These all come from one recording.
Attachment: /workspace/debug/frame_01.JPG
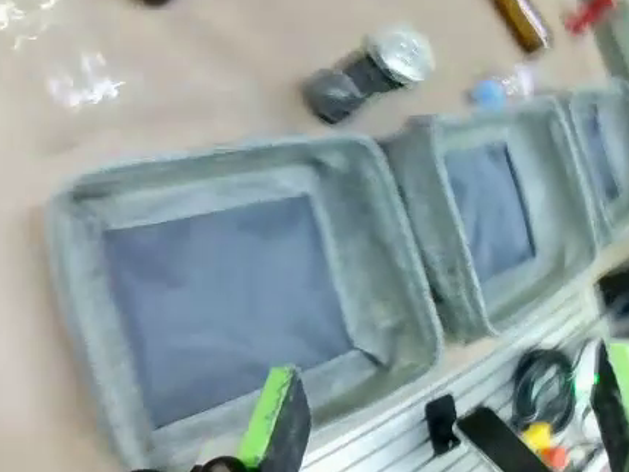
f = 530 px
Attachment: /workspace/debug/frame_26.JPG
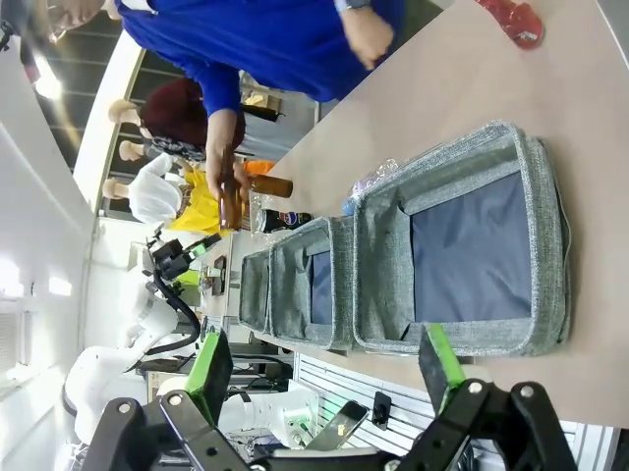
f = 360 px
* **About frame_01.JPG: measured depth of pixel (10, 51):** 0.379 metres
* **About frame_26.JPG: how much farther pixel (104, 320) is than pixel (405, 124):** 4.620 metres
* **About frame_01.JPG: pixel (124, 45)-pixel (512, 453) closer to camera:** pixel (124, 45)
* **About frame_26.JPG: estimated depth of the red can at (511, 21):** 0.307 metres
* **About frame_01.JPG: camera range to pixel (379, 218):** 0.475 metres
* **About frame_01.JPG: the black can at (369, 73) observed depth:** 0.454 metres
